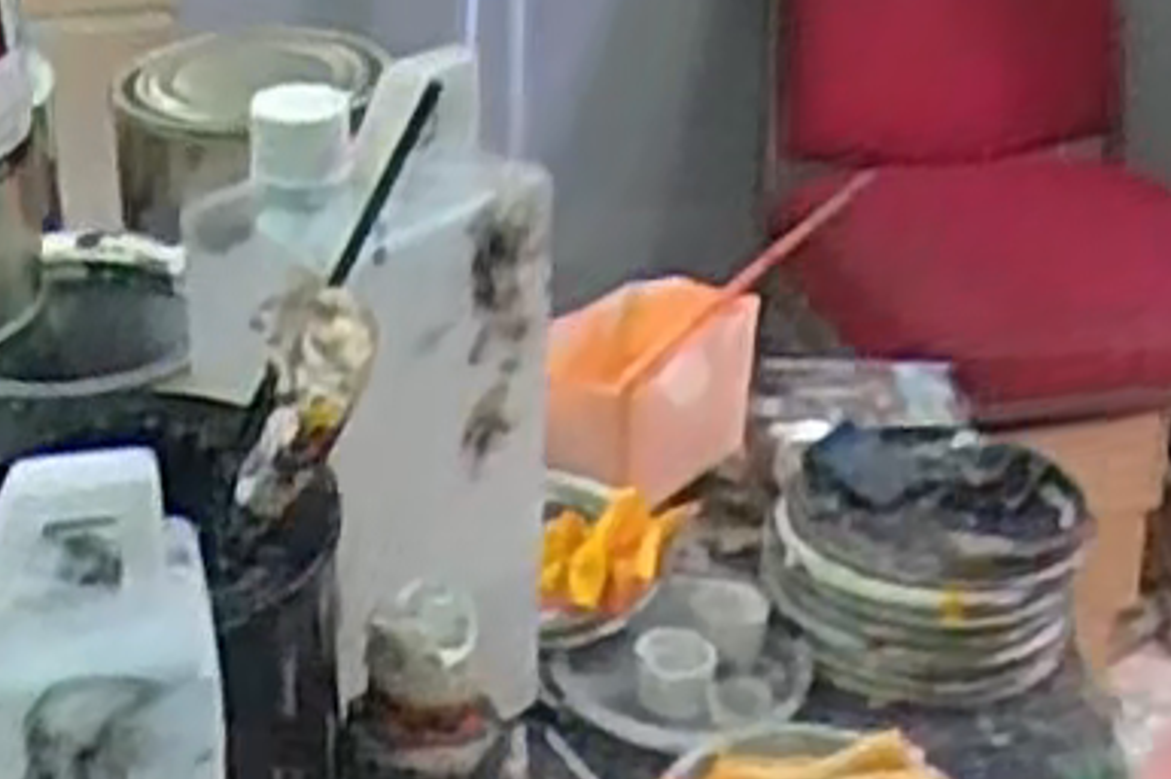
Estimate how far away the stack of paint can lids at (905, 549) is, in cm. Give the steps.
Endpoints: (763, 566), (1083, 566)
Real span ≈ 11.4 cm
Span in pixels = 1083 − 763 = 320 px
Focal length ≈ 2050 px
Distance from the camera = focal length × real span ÷ span in pixels = 2050 × 11.4 ÷ 320 = 73.0 cm
